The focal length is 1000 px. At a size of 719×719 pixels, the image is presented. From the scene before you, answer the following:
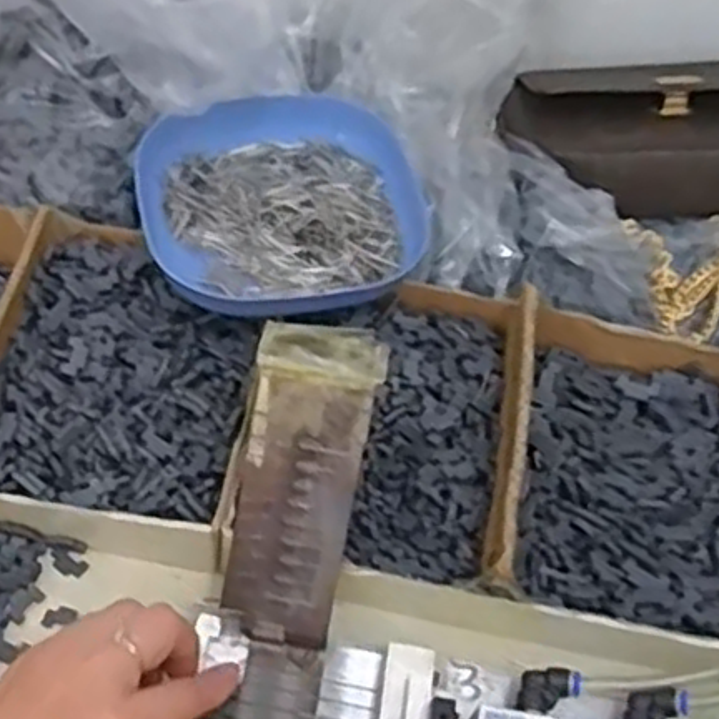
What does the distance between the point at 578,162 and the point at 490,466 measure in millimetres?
194

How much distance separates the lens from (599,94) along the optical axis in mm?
597

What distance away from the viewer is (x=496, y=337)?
0.532 meters

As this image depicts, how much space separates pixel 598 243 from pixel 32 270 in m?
0.294

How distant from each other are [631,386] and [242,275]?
8.25 inches

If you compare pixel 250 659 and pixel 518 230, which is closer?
pixel 250 659

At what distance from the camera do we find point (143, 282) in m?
0.517

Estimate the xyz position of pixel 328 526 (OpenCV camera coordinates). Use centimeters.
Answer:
(-1.3, 7.2, 42.5)

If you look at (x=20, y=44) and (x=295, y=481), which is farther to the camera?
(x=20, y=44)

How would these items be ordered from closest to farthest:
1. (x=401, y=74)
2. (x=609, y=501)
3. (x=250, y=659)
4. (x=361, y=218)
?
1. (x=250, y=659)
2. (x=609, y=501)
3. (x=361, y=218)
4. (x=401, y=74)

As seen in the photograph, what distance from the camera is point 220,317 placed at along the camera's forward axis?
513mm

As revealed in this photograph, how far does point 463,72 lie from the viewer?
0.594 metres

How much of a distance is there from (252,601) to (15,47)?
34.6 cm

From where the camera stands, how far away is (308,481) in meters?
0.425

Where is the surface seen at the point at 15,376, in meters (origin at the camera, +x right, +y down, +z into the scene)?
(-0.161, 0.008, 0.461)

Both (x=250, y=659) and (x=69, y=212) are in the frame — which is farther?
(x=69, y=212)

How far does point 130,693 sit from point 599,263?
34.2 centimetres

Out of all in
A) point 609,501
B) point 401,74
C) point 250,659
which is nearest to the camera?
point 250,659

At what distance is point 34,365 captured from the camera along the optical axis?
0.468 metres

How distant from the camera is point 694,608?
0.449 meters

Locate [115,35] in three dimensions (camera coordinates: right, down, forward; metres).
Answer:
(-0.134, -0.175, 0.560)

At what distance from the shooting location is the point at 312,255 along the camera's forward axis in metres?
0.522

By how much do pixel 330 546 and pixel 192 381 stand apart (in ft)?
0.382
